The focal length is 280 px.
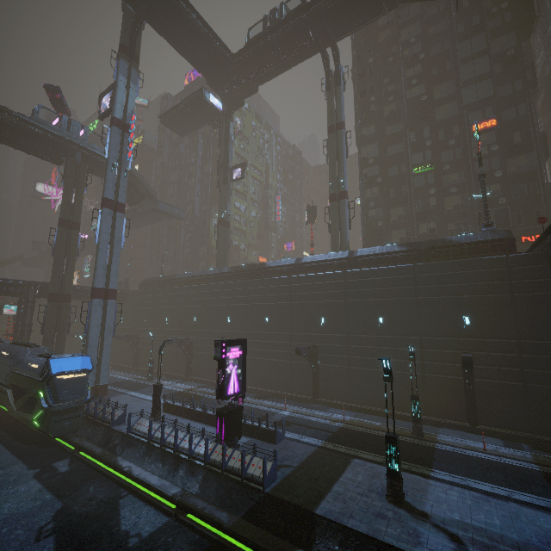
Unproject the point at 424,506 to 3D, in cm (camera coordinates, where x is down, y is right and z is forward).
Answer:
(909, 584, 1084)

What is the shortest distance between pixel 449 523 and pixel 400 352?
1362cm

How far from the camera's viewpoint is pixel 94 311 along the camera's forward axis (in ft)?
84.3

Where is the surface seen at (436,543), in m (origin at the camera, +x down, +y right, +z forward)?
(8.80, 5.30, 9.04)

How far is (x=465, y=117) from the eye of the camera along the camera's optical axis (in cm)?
3094

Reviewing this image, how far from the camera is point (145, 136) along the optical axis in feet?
240

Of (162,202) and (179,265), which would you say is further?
(179,265)

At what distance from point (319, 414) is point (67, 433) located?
17.6 meters

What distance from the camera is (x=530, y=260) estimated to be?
19.1 meters

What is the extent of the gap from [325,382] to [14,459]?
22509 mm

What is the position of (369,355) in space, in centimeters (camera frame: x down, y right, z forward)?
(703, 823, 2405)

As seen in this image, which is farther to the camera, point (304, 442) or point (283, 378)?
point (283, 378)

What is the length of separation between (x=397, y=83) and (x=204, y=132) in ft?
129

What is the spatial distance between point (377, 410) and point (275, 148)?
7371 centimetres

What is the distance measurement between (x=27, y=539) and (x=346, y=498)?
12473 millimetres

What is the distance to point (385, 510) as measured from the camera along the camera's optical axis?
10586mm

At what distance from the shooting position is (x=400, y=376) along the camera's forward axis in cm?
2247

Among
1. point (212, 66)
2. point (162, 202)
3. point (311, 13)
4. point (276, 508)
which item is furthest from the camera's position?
point (162, 202)

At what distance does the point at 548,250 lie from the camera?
56.6ft

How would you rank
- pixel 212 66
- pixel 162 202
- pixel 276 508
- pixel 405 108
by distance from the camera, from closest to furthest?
1. pixel 276 508
2. pixel 405 108
3. pixel 212 66
4. pixel 162 202

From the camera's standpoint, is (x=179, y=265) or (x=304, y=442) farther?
(x=179, y=265)

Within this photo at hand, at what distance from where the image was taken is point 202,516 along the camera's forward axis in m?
10.9

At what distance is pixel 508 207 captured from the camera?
28.1 m
